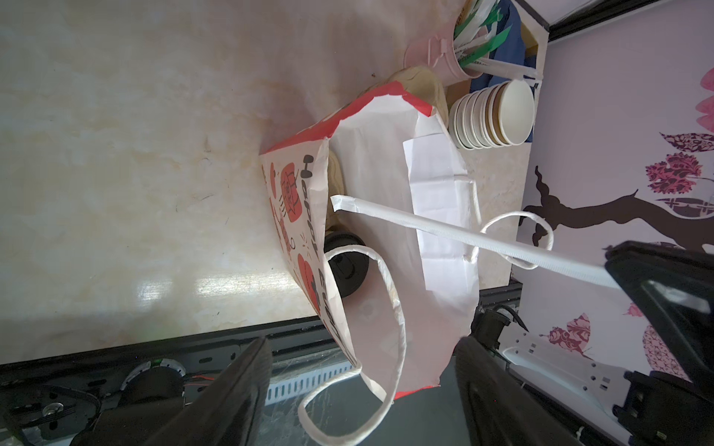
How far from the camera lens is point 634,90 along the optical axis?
2.047 feet

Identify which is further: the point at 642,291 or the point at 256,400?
the point at 642,291

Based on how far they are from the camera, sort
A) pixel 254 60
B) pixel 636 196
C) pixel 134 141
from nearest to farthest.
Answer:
pixel 134 141
pixel 254 60
pixel 636 196

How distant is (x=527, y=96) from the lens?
37.2 cm

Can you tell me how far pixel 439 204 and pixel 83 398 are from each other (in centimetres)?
46.1

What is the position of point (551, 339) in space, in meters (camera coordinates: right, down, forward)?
(0.583, 0.358, 0.760)

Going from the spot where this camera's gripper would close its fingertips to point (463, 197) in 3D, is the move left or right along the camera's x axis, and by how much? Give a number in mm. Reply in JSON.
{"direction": "right", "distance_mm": 95}

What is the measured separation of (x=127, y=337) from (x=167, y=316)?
44 millimetres

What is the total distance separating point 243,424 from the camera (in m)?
0.08

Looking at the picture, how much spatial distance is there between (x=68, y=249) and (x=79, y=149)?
0.342ft

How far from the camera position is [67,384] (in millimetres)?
288

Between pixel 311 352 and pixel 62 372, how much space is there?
1.004 ft

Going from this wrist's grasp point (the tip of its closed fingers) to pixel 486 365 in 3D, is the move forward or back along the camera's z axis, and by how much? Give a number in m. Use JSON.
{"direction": "back", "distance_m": 0.017}

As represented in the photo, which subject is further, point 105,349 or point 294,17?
point 294,17

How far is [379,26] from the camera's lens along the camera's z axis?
0.44 metres

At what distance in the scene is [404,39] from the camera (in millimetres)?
468

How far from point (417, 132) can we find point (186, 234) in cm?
31.7

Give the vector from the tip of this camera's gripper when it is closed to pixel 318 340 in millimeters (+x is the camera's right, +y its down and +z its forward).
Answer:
(-75, 164, 355)

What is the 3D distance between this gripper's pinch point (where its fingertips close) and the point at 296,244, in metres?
0.15

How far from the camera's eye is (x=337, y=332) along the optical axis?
0.18 metres

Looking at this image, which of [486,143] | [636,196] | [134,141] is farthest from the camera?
[636,196]

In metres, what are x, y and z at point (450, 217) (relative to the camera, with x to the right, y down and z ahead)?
(0.088, 0.003, 0.240)

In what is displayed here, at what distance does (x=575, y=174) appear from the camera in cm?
71.8

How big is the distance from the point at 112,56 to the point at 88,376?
35.4cm

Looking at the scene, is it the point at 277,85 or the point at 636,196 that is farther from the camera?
the point at 636,196

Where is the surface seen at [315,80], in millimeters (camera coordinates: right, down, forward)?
(-70, -196, 392)

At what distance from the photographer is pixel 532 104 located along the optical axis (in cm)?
38.0
